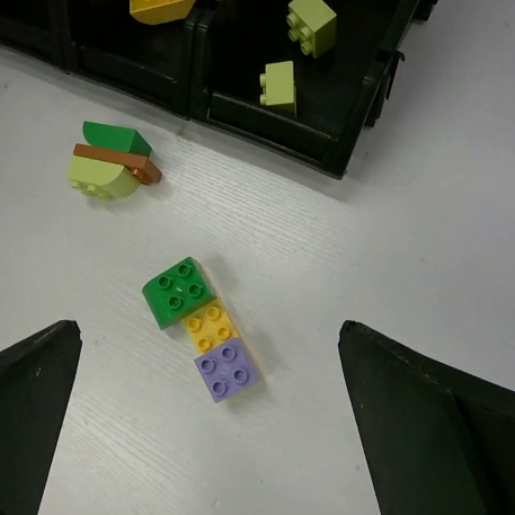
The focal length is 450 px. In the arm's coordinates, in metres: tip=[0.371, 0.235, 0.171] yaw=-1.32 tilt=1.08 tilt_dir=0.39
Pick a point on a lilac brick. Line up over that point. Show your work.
Lilac brick: pixel (227, 369)
Spot straight below the gripper: (270, 347)
Offset right in the picture ≈ -0.024 m
Offset up in the picture ≈ -0.014 m
Picture right, in the arm's axes = (cos(yaw), sin(yaw)) = (cos(-1.32), sin(-1.32)) = (0.248, -0.969)
Picture up, in the arm's axes = (-sin(yaw), cos(yaw)) = (0.969, 0.248)
Move = offset right × picture right + offset up × picture up = -0.024 × (0.248, -0.969) + (-0.014) × (0.969, 0.248) = (-0.020, 0.020) m
Target = tip + move = (0.371, 0.235) + (-0.020, 0.020) = (0.351, 0.255) m
Distance to move = √((-0.020)² + 0.020²) = 0.028 m
Already lined up (within 0.02 m)? 0.028 ≥ 0.02, so no
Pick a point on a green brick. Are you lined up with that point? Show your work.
Green brick: pixel (179, 290)
Spot straight below the gripper: (270, 347)
Offset right in the picture ≈ -0.057 m
Offset up in the picture ≈ 0.037 m
Picture right, in the arm's axes = (cos(yaw), sin(yaw)) = (cos(-1.32), sin(-1.32)) = (0.248, -0.969)
Picture up, in the arm's axes = (-sin(yaw), cos(yaw)) = (0.969, 0.248)
Move = offset right × picture right + offset up × picture up = -0.057 × (0.248, -0.969) + 0.037 × (0.969, 0.248) = (0.022, 0.064) m
Target = tip + move = (0.371, 0.235) + (0.022, 0.064) = (0.393, 0.299) m
Distance to move = √(0.022² + 0.064²) = 0.068 m
Lined up (within 0.02 m)? 0.068 ≥ 0.02, so no
